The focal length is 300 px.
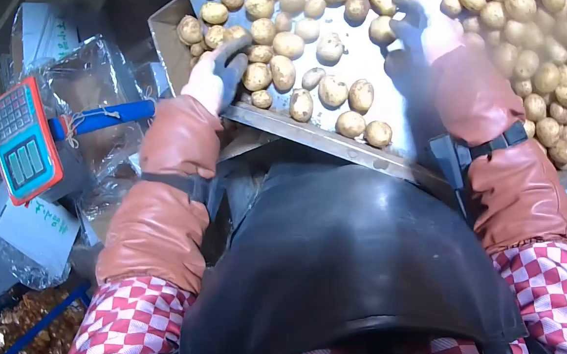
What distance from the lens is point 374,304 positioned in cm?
15.1

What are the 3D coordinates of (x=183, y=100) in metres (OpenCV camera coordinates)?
(-0.135, -0.101, 0.379)

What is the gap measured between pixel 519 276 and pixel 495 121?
6.70 inches

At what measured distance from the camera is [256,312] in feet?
0.584

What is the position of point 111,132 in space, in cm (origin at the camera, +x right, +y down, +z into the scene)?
(-69.0, -16.9, 105.2)

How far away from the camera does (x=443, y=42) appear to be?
0.299 meters

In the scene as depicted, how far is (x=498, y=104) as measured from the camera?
269 millimetres

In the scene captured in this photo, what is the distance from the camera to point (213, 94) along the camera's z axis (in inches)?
16.00

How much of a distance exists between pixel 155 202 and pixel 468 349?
0.336 meters

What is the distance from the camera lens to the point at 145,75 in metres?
1.126

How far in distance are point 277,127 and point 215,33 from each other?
0.686 feet

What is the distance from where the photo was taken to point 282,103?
53.3 centimetres

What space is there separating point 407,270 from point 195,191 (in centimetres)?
29.3

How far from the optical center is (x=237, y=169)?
4.320 ft

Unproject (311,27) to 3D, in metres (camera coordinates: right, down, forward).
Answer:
(0.044, -0.250, 0.458)

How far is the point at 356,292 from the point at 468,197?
24.8cm

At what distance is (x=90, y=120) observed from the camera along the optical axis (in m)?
0.684
